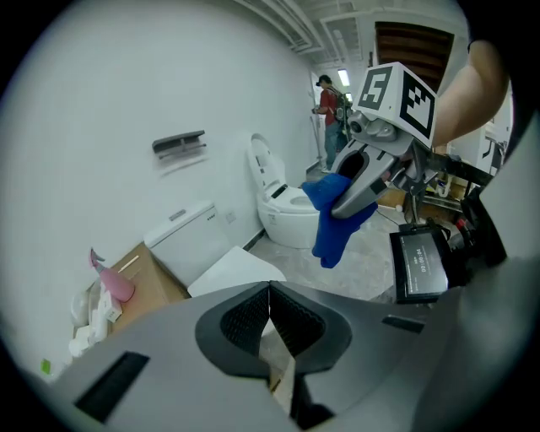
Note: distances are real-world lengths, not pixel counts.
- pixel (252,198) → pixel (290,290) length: 45.4 in
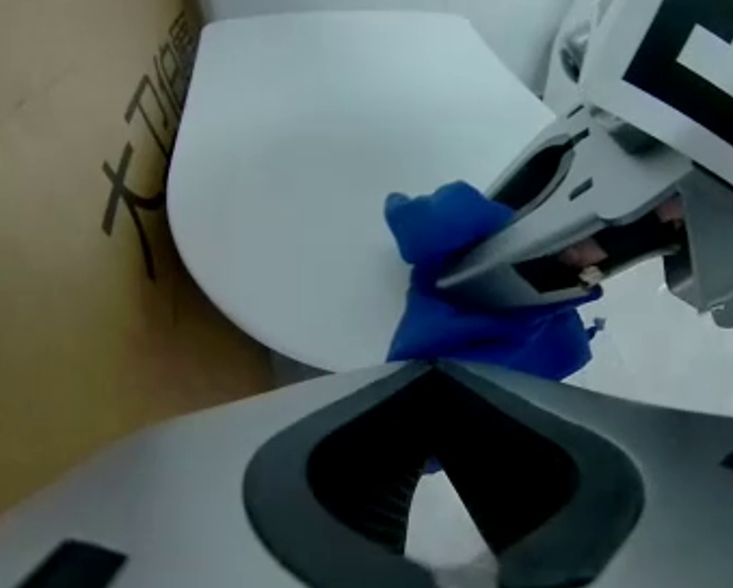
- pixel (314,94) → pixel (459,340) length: 10.1 in
